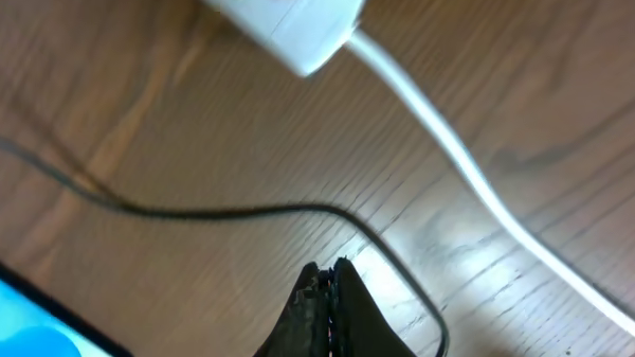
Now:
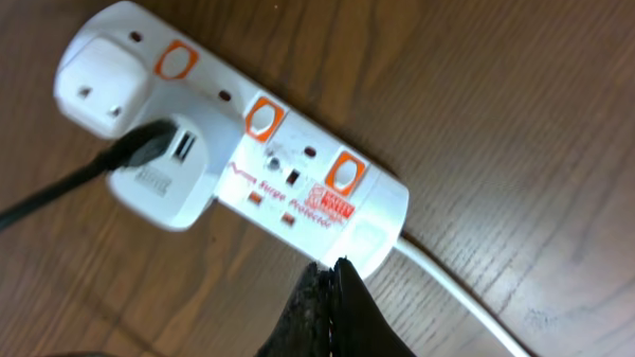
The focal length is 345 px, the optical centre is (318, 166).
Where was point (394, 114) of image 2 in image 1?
out of view
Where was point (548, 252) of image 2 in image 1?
[523, 77]
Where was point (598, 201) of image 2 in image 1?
[582, 17]
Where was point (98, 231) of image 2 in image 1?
[33, 15]
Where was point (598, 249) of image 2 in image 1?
[577, 77]
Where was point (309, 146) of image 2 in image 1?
out of view
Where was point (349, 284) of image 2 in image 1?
on the gripper
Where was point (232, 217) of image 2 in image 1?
[181, 8]
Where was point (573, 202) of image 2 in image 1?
[554, 16]
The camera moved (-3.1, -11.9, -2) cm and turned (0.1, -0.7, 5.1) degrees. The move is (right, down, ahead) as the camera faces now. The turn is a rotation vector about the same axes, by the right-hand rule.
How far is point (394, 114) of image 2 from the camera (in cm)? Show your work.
Same point in image 1: out of view, so can't triangulate
Estimated depth: about 20.5 cm
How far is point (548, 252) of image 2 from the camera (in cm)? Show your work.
Same point in image 1: (523, 77)
Lens distortion: small
With the camera's turn undone = (523, 77) rotated by (-0.1, 0.7, -5.1) degrees = (520, 59)
Shift in y = 59 - 252 = -193 px
Pixels from centre = 59 - 166 = -107 px
Depth = (focal length * move down - pixels from centre * move ahead) / shift = (345 * (-11.9) - (-107) * (-2)) / (-193) = (-4105.5 - 214) / (-193) = -4319.5 / (-193) = 22.4 cm
